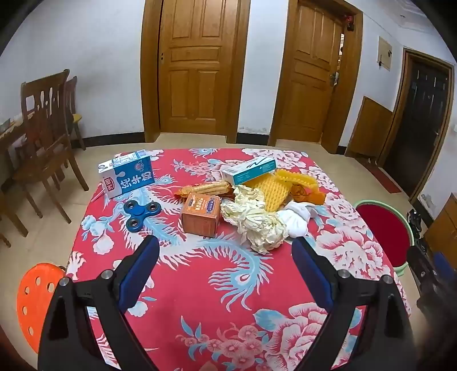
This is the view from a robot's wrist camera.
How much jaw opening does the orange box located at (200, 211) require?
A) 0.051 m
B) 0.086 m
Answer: A
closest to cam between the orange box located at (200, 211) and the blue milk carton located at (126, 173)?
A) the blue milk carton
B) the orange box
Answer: B
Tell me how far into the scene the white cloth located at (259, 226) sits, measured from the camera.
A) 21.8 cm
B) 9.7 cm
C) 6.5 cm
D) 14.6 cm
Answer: A
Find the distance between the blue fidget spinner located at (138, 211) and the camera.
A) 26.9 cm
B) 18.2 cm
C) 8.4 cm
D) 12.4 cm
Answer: A
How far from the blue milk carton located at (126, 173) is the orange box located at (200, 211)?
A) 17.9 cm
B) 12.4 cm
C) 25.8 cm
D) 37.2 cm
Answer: A
